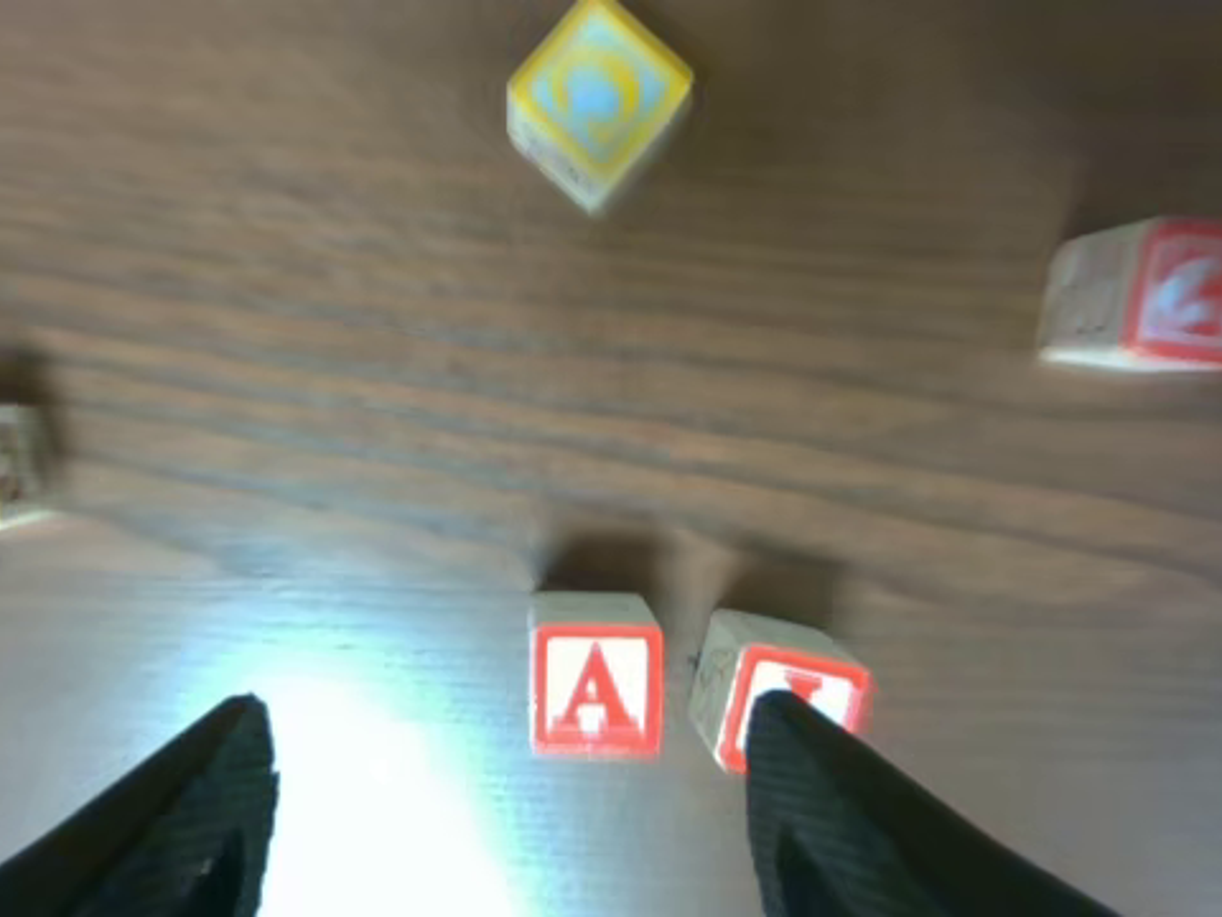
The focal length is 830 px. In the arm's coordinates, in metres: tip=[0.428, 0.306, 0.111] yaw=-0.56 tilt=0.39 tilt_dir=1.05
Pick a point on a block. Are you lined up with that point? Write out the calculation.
Block: pixel (599, 87)
Where the gripper would land: (509, 569)
Offset right in the picture ~ 0.019 m
Offset up in the picture ~ 0.110 m
Picture right, in the arm's axes = (cos(yaw), sin(yaw)) = (cos(-0.56), sin(-0.56)) = (0.847, -0.531)
Picture up, in the arm's axes = (-sin(yaw), cos(yaw)) = (0.531, 0.847)
Move = offset right * picture right + offset up * picture up = 0.019 * (0.847, -0.531) + 0.110 * (0.531, 0.847) = (0.075, 0.083) m
Goal = tip + move = (0.428, 0.306) + (0.075, 0.083) = (0.503, 0.389) m
Distance to move = sqrt(0.075**2 + 0.083**2) = 0.112 m
Lined up (within 0.02 m)? 0.112 >= 0.02, so no
